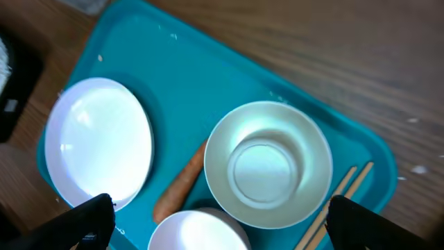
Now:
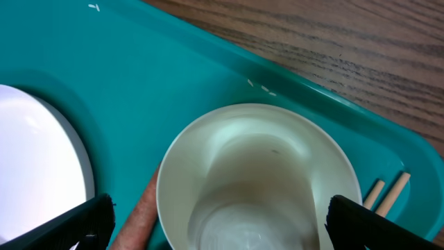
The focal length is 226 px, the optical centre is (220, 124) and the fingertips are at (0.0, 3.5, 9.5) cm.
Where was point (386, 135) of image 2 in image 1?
[358, 135]
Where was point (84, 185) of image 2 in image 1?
[150, 148]
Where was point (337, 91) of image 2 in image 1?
[328, 104]
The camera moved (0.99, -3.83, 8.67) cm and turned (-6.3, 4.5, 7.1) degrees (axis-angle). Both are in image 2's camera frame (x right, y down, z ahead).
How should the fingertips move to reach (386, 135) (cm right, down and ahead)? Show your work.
Same point in image 1: (358, 135)
Lens distortion: small
Corrected for the turn = (358, 135) rotated by (6.3, -4.5, -7.1) degrees = (334, 95)
Disparity in x = 334 − 386 = -52 px
Pixels from centre = 334 − 220 = 114 px
Depth = (focal length × move right − pixels from centre × move ahead) / disparity = (226 × 0.99 − 114 × 8.67) / (-52) = (223.74 − 988.38) / (-52) = -764.64 / (-52) = 14.7 cm
Right of the camera = (x − centre x) × depth / focal length = (386 − 220) × 14.7 / 226 = 10.8 cm
Down from the camera = (y − centre y) × depth / focal length = (135 − 124) × 14.7 / 226 = 0.7 cm
From the fingertips = (right, down, depth) − fingertips = (10.8, 0.7, 14.7) − (0.0, 3.5, 9.5) = (10.8, -2.8, 5.2) cm
Would the fingertips close on that exact spot? no
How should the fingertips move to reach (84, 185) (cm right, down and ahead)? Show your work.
Same point in image 1: (150, 148)
Lens distortion: small
Corrected for the turn = (150, 148) rotated by (6.3, -4.5, -7.1) degrees = (133, 133)
Disparity in y = 133 − 185 = -52 px
Pixels from centre = 133 − 124 = 9 px
Depth = (focal length × move down − pixels from centre × move ahead) / disparity = (226 × (-3.83) − 9 × 8.67) / (-52) = (-865.58 − 78.03) / (-52) = -943.61 / (-52) = 18.1 cm
Right of the camera ≈ -11.0 cm
Down from the camera ≈ 5.0 cm
From the fingertips = (right, down, depth) − fingertips = (-11.0, 5.0, 18.1) − (0.0, 3.5, 9.5) = (-11.0, 1.5, 8.6) cm
Would the fingertips close on that exact spot? no
